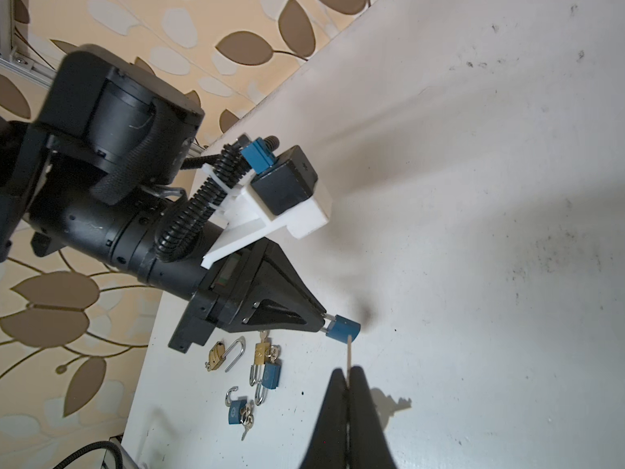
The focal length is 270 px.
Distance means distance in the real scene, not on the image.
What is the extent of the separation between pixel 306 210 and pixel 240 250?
6.9 centimetres

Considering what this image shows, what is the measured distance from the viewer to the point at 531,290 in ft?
0.558

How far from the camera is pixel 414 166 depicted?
271 millimetres

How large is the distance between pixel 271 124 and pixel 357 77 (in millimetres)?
232

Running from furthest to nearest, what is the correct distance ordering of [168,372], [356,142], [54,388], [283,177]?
[54,388], [168,372], [356,142], [283,177]

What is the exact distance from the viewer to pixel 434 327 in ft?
0.703

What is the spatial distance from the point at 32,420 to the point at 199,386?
432 millimetres

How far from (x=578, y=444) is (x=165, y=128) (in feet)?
0.971

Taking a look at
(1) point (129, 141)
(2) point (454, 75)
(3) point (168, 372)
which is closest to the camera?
(1) point (129, 141)

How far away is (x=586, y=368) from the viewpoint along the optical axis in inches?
5.54

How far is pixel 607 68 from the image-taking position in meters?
0.166

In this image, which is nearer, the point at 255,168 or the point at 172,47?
the point at 255,168

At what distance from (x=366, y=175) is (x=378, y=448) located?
288 millimetres

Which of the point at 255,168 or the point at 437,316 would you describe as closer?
the point at 255,168

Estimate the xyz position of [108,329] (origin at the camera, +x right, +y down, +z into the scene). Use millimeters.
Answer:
(-489, 214, 744)

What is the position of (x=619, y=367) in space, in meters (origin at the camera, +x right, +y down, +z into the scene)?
(0.170, 0.070, 0.131)

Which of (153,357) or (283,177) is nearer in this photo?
(283,177)

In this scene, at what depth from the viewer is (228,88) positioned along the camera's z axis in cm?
67.3

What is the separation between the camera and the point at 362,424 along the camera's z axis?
2.63 inches

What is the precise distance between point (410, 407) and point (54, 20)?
0.872m

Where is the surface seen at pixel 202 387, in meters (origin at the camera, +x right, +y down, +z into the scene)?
(-0.173, 0.228, 0.472)

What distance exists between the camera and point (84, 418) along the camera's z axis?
69.4cm

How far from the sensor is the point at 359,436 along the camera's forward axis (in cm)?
6.4
